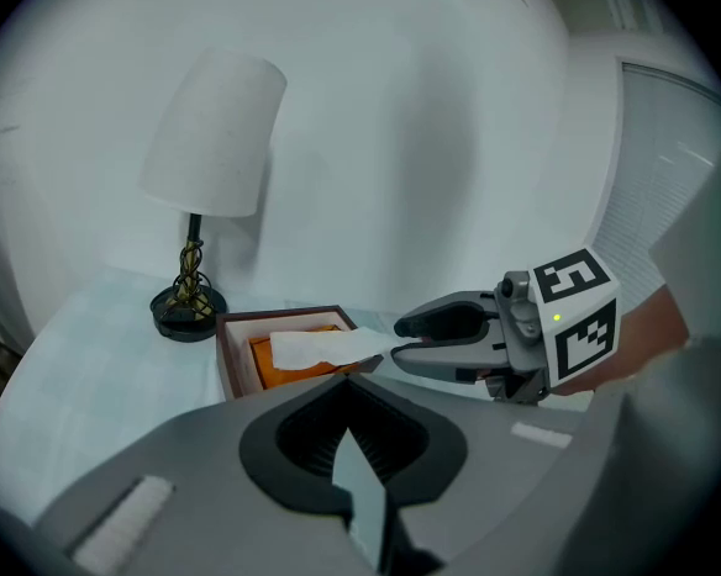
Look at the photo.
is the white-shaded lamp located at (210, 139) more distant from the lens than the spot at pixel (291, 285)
no

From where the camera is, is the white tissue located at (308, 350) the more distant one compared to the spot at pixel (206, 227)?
no

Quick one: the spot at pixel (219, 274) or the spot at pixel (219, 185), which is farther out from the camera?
the spot at pixel (219, 274)

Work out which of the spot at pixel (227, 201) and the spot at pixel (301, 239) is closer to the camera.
the spot at pixel (227, 201)

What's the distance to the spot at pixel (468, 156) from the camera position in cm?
about 39.2 cm

